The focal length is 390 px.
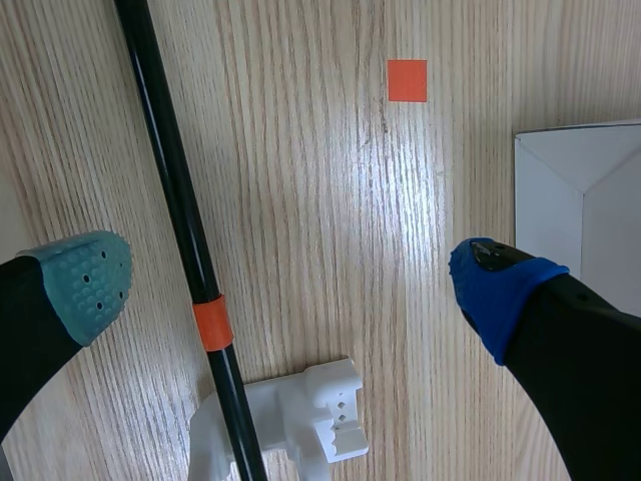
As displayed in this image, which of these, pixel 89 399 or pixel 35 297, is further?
pixel 89 399

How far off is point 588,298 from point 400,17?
0.505ft

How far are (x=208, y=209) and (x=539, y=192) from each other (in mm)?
161

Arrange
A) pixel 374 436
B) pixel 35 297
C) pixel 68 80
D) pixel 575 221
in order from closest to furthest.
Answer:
pixel 35 297 → pixel 68 80 → pixel 575 221 → pixel 374 436

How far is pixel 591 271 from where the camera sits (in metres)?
0.173

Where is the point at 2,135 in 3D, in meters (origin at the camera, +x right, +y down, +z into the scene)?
(-0.127, -0.040, 0.152)

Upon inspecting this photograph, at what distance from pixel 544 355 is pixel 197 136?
151mm

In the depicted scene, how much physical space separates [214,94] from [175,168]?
0.040 metres

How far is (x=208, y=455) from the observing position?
16.7cm

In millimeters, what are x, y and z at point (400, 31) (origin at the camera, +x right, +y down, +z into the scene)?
(34, -95, 179)

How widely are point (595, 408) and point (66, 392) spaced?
207mm

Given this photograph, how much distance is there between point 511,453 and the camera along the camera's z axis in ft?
0.852

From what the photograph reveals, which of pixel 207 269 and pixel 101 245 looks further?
pixel 207 269

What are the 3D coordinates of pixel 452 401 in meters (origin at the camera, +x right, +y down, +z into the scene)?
(0.076, 0.099, 0.237)

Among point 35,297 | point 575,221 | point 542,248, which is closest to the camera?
point 35,297

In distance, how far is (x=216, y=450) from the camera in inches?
6.86

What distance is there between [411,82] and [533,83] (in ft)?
0.225

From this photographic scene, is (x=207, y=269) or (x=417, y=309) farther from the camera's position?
(x=417, y=309)

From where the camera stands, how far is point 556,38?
198 millimetres

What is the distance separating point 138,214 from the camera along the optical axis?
17.0 centimetres

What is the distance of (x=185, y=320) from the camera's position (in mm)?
186

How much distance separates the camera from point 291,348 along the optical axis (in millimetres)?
203

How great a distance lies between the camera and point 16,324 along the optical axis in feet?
0.248
